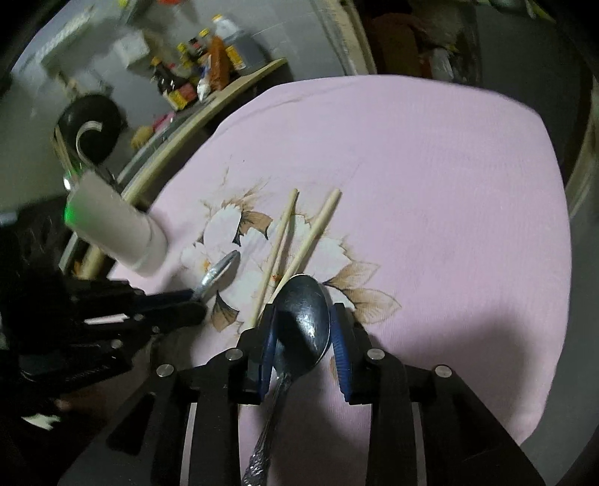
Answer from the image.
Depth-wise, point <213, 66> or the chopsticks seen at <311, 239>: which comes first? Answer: chopsticks seen at <311, 239>
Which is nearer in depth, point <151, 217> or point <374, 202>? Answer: point <374, 202>
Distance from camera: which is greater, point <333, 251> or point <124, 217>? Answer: point <124, 217>
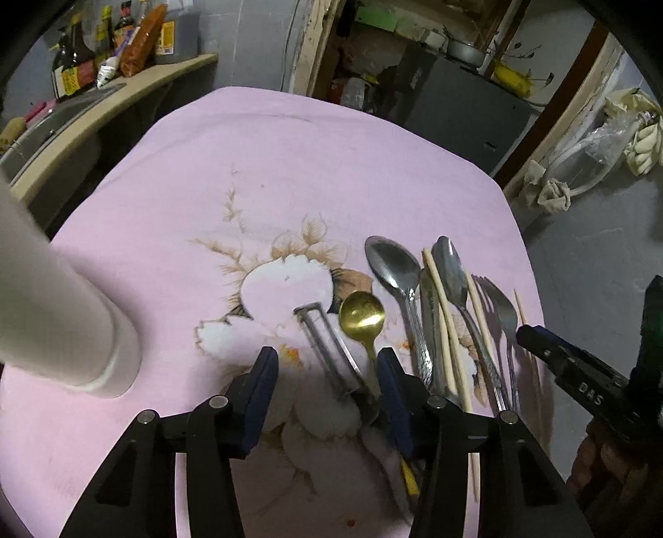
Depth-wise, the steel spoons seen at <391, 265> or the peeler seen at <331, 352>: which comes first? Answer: peeler
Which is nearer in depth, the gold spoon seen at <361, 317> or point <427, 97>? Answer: gold spoon seen at <361, 317>
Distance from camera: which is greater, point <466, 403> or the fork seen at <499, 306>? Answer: fork seen at <499, 306>
